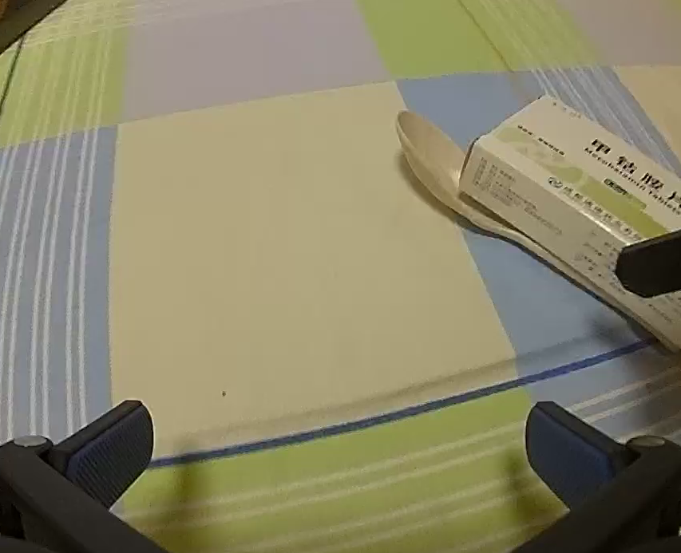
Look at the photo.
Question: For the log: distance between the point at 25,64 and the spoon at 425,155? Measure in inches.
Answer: 9.6 inches

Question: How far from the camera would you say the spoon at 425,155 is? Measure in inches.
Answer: 9.7 inches

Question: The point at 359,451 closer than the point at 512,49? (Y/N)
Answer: Y

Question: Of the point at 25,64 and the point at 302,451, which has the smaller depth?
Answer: the point at 302,451

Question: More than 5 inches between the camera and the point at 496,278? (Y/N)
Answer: Y

